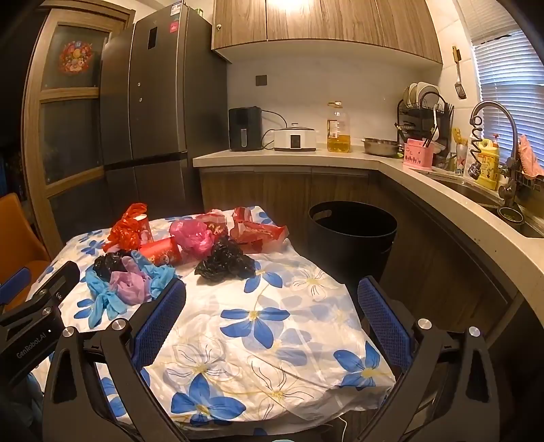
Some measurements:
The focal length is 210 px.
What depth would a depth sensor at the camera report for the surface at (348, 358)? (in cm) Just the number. 24.3
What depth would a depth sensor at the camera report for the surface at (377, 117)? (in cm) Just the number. 126.8
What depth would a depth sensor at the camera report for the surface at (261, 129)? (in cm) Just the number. 133.7
